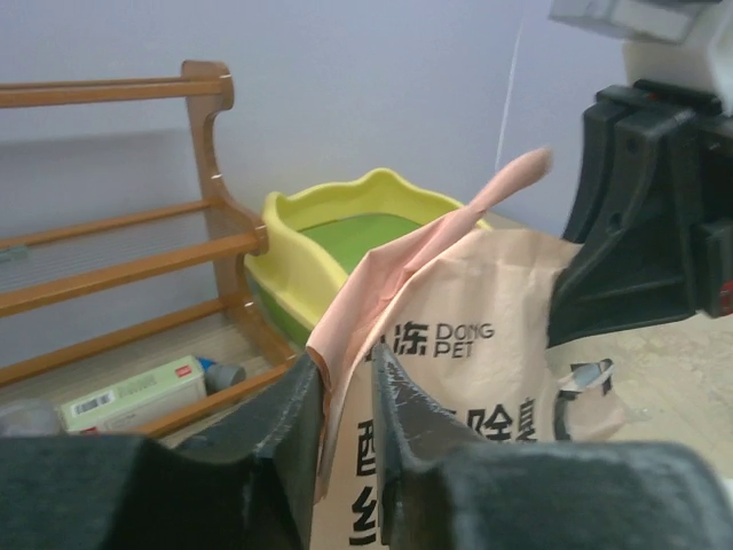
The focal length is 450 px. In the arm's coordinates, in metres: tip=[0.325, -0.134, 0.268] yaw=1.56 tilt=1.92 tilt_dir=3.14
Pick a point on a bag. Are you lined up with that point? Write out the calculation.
Bag: at (456, 292)
Going straight down, the gripper lands at: (347, 353)
Gap right in the image ≈ 0.042 m
Gap up in the image ≈ 0.034 m
Image right, in the arm's axes = (cos(yaw), sin(yaw)) = (cos(1.56), sin(1.56)) = (0.011, 1.000)
Image up, in the arm's axes = (-sin(yaw), cos(yaw)) = (-1.000, 0.011)
Move = gap right * image right + gap up * image up = 0.042 * (0.011, 1.000) + 0.034 * (-1.000, 0.011) = (-0.034, 0.042) m
New position = tip + move = (0.325, -0.134) + (-0.034, 0.042) = (0.291, -0.092) m
Length of the move = sqrt((-0.034)^2 + 0.042^2) = 0.054 m
Lined up (within 0.02 m)? 0.054 >= 0.02, so no
